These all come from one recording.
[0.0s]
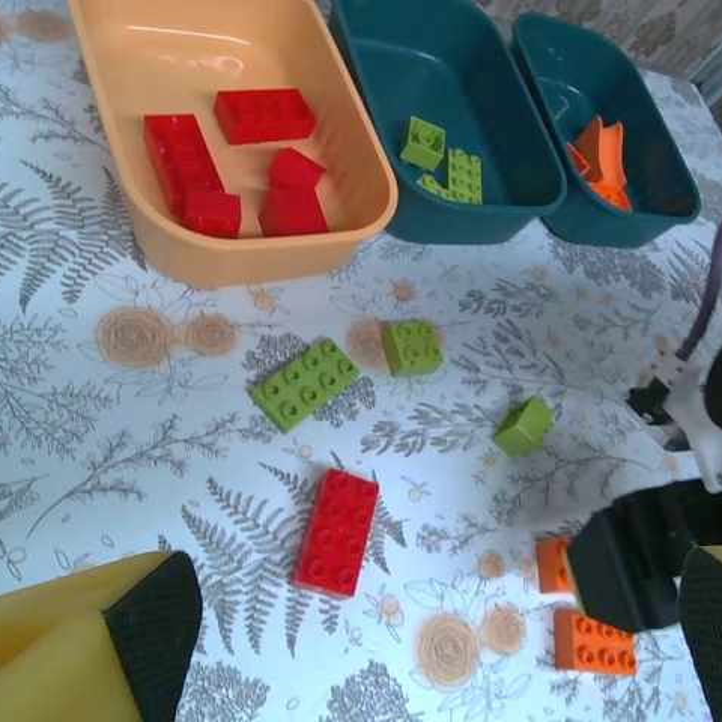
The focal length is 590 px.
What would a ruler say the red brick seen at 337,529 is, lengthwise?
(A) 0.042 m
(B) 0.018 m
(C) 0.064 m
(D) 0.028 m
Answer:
C
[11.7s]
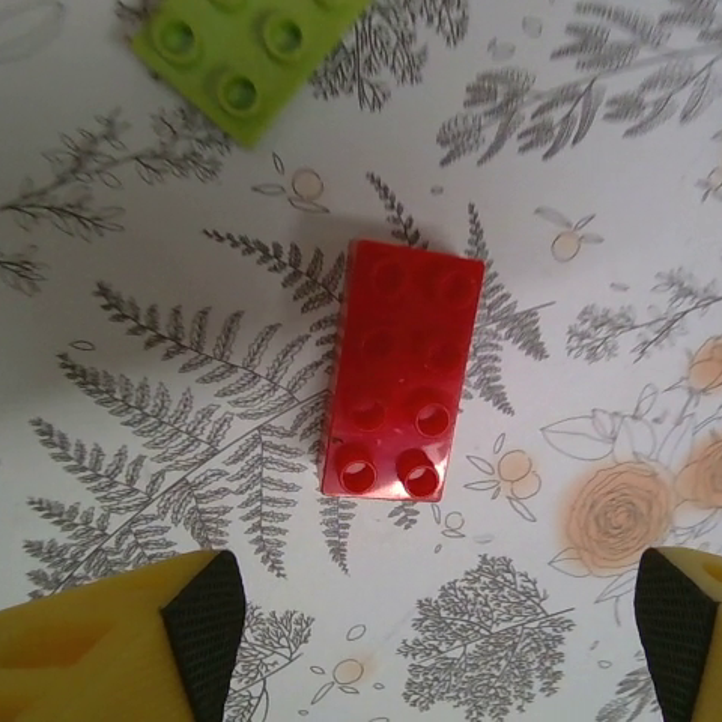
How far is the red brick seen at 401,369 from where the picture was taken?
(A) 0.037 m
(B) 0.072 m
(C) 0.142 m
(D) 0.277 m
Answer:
C
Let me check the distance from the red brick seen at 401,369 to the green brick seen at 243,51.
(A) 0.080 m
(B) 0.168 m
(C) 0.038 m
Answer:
A
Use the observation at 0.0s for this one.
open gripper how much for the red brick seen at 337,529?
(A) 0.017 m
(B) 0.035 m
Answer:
B
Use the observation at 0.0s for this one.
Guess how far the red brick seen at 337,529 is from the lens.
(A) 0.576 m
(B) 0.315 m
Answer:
B
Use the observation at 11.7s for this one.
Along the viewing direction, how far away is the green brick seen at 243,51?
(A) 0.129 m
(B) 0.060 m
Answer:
A
